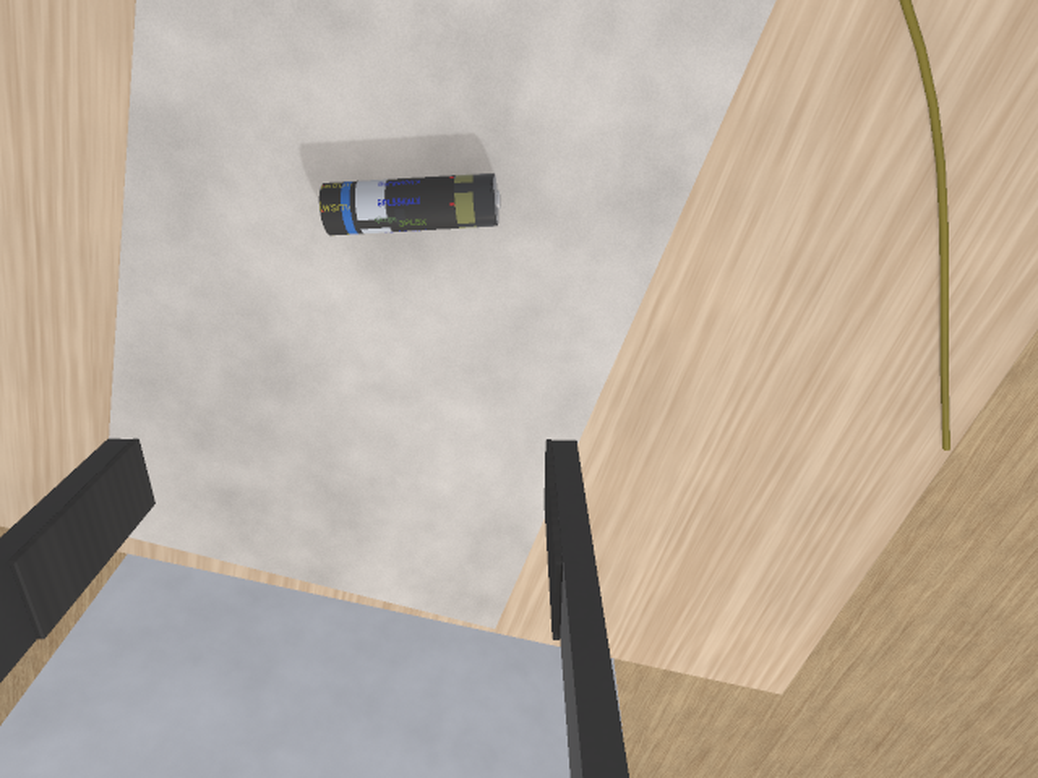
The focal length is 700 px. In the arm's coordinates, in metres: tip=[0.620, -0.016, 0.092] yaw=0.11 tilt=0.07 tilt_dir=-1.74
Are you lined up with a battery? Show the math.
Battery: pixel (409, 205)
Going straight down, the gripper lands at: (455, 198)
Gap right in the picture ≈ -0.018 m
Gap up in the picture ≈ -0.002 m
Picture right, in the arm's axes = (cos(yaw), sin(yaw)) = (cos(0.11), sin(0.11)) = (0.994, 0.110)
Picture up, in the arm's axes = (-sin(yaw), cos(yaw)) = (-0.110, 0.994)
Move = gap right × picture right + gap up × picture up = -0.018 × (0.994, 0.110) + (-0.002) × (-0.110, 0.994) = (-0.018, -0.004) m
Target = tip + move = (0.620, -0.016) + (-0.018, -0.004) = (0.602, -0.020) m
Distance to move = √((-0.018)² + (-0.004)²) = 0.018 m
Lined up (within 0.02 m)? 0.018 < 0.02, so yes
